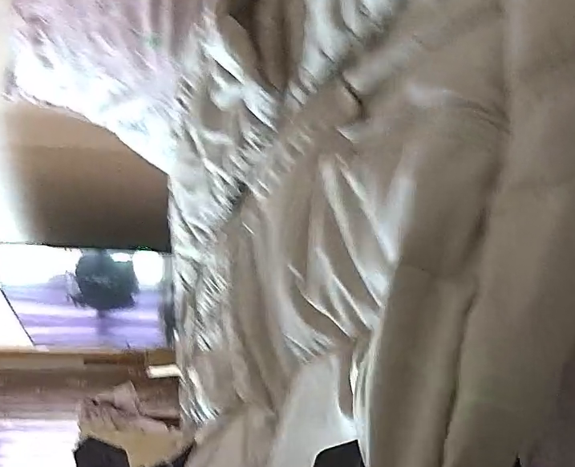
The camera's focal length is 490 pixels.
Roughly how much farther back than point <283, 56> is point <114, 355>? I need it in inches.
106.0
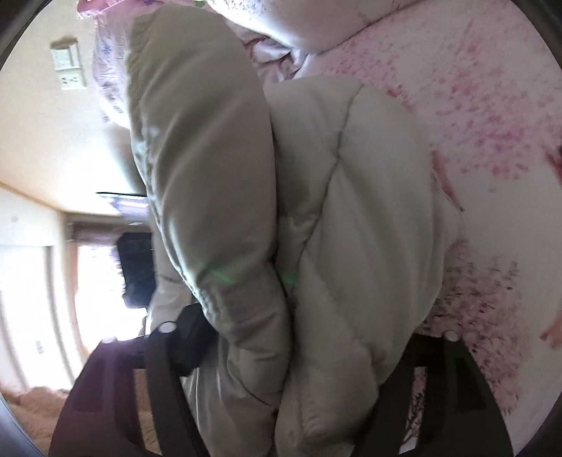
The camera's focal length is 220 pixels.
Roughly how much farther back than point <462, 289> is point <376, 73>? I need it in inches.
1.3
